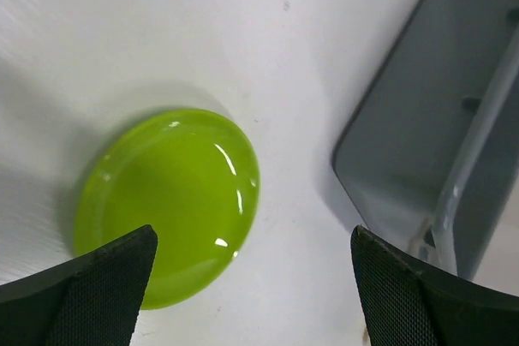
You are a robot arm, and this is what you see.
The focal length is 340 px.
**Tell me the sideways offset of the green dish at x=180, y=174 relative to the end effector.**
54 millimetres to the left

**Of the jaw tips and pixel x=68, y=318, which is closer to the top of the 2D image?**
the jaw tips

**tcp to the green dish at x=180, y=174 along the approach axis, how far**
79 millimetres

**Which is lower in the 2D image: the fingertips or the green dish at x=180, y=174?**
the fingertips

